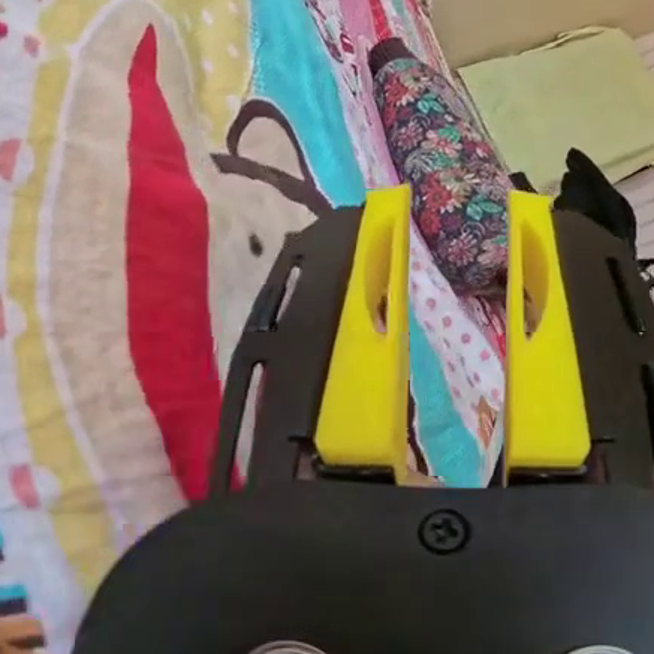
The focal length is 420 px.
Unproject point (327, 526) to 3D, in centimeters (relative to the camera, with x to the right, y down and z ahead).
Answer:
(-0.1, 2.8, 5.9)

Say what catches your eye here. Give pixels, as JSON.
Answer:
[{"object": "bedspread", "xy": [39, 99]}]

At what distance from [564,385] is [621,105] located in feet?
7.704

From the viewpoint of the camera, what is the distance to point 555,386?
6.8 cm

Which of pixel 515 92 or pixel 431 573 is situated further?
pixel 515 92

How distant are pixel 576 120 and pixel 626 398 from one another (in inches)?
87.76

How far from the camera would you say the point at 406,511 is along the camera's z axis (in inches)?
2.25

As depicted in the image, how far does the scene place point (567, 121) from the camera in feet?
5.517

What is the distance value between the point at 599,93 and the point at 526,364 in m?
2.338

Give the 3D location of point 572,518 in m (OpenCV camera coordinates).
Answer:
(0.030, 0.028, 0.049)

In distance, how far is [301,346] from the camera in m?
0.087

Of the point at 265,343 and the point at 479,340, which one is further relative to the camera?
the point at 479,340

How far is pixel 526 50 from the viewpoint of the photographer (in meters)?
1.731

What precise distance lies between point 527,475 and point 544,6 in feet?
7.389

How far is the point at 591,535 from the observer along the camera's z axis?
47 mm

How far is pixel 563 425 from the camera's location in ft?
0.210

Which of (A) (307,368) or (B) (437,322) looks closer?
(A) (307,368)

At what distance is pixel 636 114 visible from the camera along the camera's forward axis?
5.081 ft
